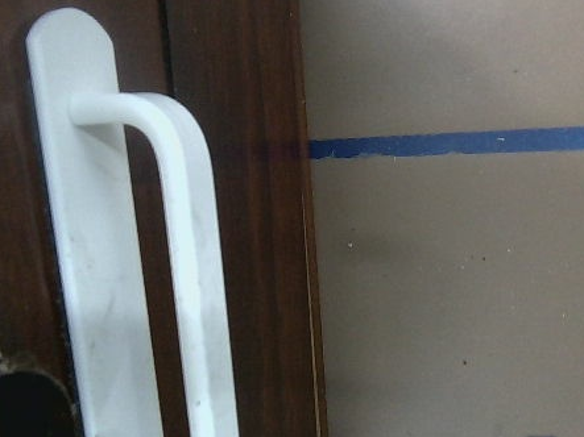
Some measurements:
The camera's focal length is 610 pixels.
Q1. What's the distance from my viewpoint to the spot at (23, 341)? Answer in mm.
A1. around 143 mm

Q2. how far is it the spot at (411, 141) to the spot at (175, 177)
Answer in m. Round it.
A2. around 0.16 m

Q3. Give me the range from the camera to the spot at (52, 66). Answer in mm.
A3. around 146 mm

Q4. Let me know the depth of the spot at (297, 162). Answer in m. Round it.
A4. around 0.29 m

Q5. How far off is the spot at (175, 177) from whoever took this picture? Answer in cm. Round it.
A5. around 15 cm

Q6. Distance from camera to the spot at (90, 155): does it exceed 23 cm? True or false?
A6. false

